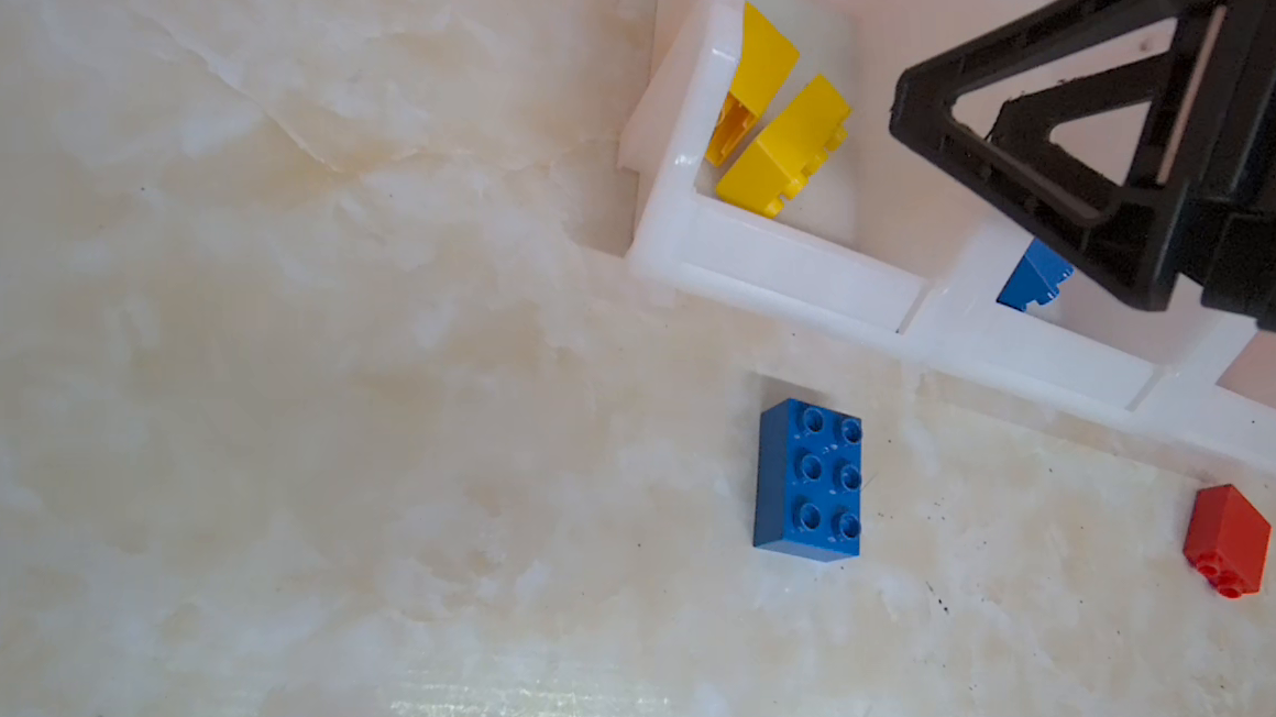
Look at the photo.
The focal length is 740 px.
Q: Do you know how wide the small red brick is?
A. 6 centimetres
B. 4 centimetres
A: B. 4 centimetres
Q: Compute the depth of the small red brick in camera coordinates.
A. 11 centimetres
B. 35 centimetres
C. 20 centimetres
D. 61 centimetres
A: B. 35 centimetres
